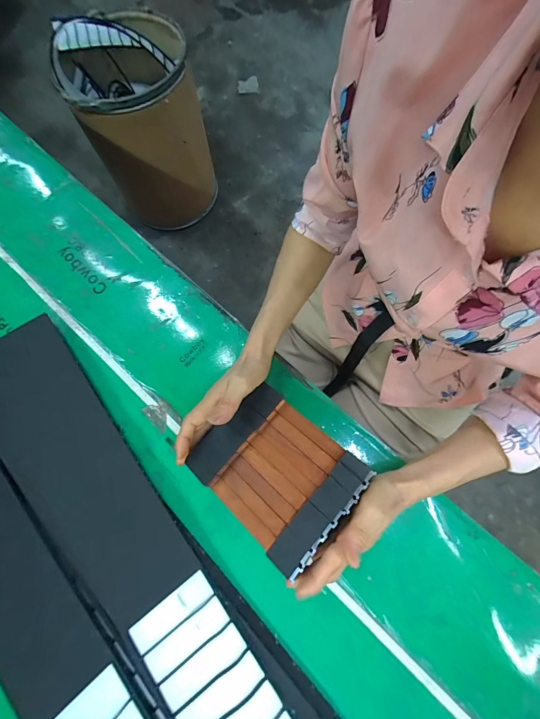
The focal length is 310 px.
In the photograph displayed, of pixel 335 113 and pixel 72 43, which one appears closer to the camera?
pixel 335 113

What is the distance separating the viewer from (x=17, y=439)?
1.103 feet

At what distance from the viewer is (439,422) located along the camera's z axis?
47.8 cm

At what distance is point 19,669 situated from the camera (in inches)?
12.07

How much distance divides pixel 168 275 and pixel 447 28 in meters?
0.38

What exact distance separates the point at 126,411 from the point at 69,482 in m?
0.09

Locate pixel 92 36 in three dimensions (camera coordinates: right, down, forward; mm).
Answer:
(-492, -891, 847)

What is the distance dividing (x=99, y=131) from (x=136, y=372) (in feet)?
2.73

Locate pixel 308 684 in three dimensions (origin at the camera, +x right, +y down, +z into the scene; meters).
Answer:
(0.038, 0.325, 0.306)

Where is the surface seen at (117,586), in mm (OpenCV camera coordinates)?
(-158, 235, 316)

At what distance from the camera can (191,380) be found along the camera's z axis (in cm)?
40.1

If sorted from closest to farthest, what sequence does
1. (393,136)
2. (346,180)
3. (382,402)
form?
1. (393,136)
2. (346,180)
3. (382,402)

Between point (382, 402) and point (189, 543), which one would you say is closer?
point (189, 543)

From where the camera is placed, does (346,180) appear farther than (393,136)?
Yes

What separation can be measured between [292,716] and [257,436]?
0.841 ft

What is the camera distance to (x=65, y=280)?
442 mm

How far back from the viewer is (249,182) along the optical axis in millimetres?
1318

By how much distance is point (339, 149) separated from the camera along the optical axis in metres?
0.26

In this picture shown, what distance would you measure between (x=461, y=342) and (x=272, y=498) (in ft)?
0.73

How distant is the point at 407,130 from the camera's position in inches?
7.50

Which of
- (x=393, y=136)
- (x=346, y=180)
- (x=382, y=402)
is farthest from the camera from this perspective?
(x=382, y=402)

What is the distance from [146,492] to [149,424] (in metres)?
0.08

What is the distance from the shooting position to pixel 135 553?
32.8 cm
